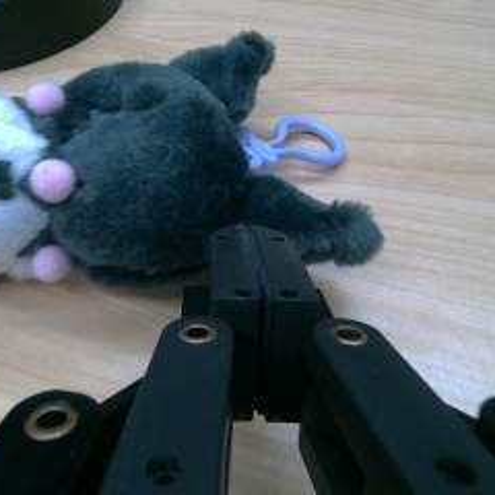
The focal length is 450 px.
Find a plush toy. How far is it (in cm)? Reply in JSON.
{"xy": [83, 178], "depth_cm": 11.1}
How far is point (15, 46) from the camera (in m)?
0.202
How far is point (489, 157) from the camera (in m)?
0.167
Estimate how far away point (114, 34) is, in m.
0.225
